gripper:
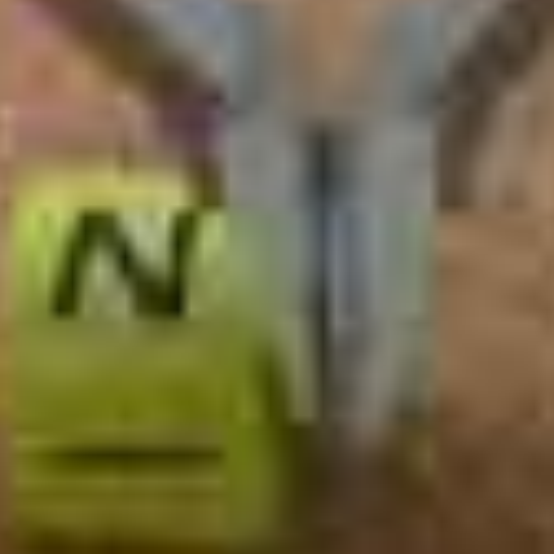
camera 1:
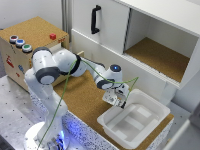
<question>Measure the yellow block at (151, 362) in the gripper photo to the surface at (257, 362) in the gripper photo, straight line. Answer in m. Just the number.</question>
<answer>0.012</answer>
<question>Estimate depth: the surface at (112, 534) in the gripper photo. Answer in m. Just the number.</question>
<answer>0.185</answer>
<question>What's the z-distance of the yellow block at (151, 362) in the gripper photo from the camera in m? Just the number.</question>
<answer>0.164</answer>
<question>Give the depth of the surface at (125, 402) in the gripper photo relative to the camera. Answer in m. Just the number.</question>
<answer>0.165</answer>
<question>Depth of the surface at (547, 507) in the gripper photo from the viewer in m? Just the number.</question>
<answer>0.185</answer>
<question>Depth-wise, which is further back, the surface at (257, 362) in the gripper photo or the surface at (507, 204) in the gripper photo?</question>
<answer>surface at (507, 204) in the gripper photo</answer>
